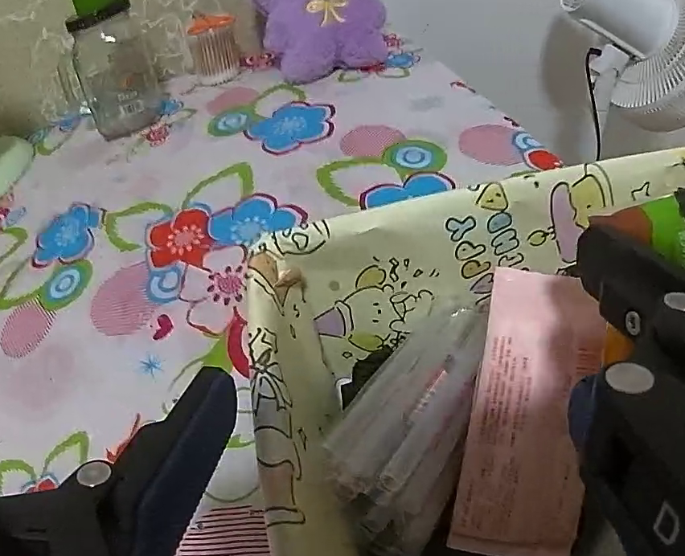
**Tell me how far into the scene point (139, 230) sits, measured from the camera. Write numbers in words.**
Thirty-six centimetres.

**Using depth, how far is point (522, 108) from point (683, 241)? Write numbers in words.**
Seventy-nine centimetres.

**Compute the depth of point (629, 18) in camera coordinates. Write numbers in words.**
Fifty-two centimetres.

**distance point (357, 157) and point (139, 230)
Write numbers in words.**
Eighteen centimetres.

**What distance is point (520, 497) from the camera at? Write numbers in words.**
Thirteen centimetres.

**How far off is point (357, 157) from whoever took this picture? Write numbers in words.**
Thirty-eight centimetres.

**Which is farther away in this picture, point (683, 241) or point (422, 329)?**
Point (422, 329).

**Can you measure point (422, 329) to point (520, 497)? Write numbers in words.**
Seven centimetres.

